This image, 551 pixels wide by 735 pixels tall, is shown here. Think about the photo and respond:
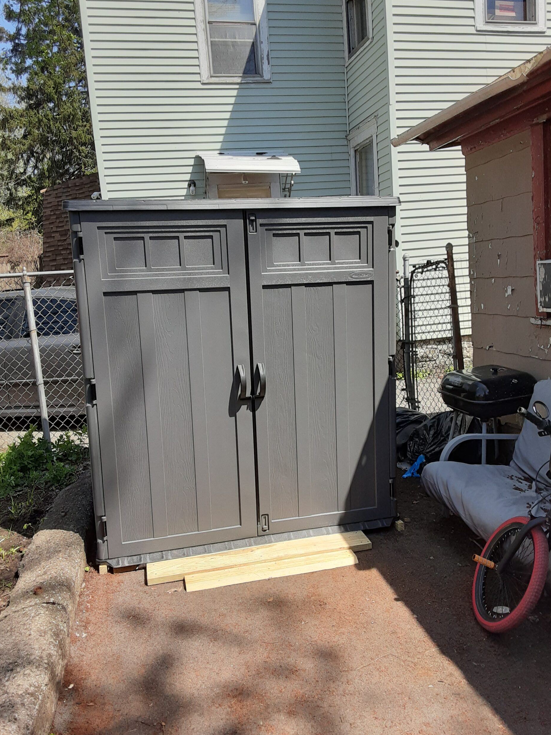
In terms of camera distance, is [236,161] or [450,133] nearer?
[450,133]

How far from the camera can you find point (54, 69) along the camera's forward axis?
2095 centimetres

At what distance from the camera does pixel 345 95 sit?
10.0m

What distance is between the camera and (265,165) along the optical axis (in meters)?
9.10

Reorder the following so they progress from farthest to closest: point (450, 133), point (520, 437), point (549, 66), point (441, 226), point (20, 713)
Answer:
point (441, 226)
point (450, 133)
point (520, 437)
point (549, 66)
point (20, 713)

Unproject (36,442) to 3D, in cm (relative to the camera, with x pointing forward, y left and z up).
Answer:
(554, 232, -72)

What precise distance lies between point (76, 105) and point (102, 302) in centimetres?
2118

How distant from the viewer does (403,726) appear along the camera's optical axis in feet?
7.42

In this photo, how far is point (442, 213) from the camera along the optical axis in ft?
29.3

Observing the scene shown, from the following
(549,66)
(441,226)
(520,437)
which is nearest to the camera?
(549,66)

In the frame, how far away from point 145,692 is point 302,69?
9.89 metres

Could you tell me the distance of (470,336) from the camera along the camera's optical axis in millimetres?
9287

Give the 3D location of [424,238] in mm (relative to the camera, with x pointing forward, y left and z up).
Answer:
(8937, -2345, 2026)

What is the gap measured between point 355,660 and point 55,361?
489cm

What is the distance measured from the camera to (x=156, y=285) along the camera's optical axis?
3316mm

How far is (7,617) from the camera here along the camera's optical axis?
8.86 ft

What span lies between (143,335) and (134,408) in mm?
433

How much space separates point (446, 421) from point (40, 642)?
145 inches

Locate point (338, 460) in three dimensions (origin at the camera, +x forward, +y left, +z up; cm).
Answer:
(373, -41, -61)

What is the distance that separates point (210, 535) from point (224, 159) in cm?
705

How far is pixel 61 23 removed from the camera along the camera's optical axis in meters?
20.5

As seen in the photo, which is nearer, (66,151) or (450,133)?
(450,133)

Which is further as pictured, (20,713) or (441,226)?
(441,226)
